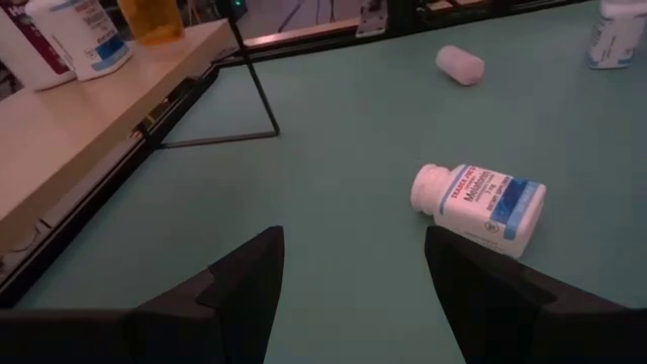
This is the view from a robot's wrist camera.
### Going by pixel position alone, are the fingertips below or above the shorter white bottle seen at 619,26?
below

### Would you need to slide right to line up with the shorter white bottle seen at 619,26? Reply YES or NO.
YES

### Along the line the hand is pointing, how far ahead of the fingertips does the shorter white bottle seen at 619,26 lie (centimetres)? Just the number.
26.3

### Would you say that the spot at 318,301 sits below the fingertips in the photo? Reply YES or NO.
YES

